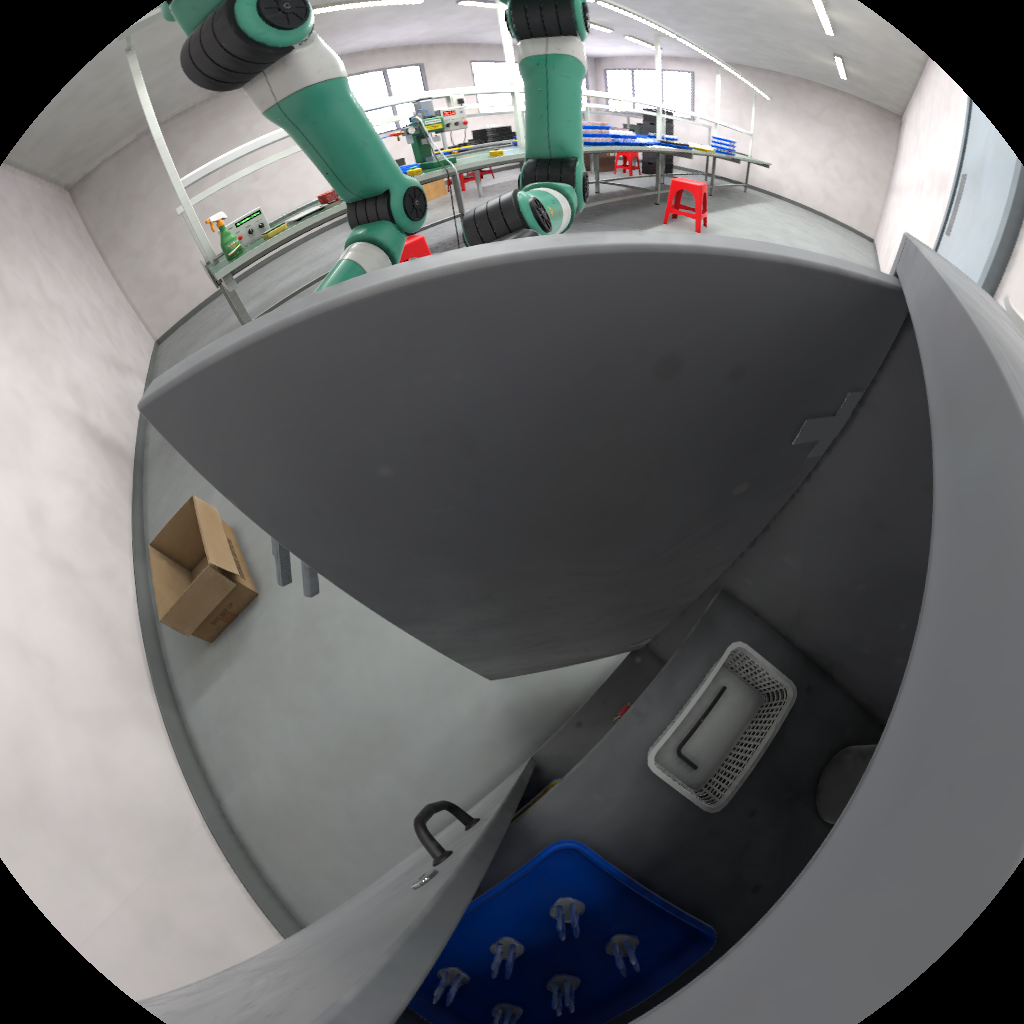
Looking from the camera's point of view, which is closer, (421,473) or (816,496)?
(421,473)

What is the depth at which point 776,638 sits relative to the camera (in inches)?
14.28

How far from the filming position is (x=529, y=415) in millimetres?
133

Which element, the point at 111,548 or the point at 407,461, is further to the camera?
the point at 111,548

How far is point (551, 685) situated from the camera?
0.809 metres

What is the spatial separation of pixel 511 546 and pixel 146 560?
6.557 feet

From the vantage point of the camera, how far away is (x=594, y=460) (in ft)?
0.532

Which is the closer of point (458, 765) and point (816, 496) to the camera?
point (816, 496)

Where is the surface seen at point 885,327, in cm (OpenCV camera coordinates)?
(18.4, -9.1, 10.0)

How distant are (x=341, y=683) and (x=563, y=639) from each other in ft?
2.300

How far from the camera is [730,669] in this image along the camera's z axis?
351mm

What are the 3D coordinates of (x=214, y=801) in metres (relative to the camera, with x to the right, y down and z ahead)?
(-0.923, 0.898, 0.632)

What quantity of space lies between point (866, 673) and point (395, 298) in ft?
1.751

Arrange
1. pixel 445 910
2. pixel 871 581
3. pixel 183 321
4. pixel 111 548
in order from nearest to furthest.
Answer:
pixel 445 910 → pixel 871 581 → pixel 111 548 → pixel 183 321

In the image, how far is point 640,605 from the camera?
15.99 inches

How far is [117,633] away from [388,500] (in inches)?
60.29

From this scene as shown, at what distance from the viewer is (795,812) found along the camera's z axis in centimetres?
24.3

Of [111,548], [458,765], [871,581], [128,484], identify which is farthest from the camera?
[128,484]

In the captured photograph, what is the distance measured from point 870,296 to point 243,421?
25.9 cm

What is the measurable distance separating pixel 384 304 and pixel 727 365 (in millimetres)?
125

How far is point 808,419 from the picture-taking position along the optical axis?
0.154 metres

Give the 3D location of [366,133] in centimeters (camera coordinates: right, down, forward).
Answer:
(-15.1, -39.2, 22.0)

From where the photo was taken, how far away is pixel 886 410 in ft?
0.461
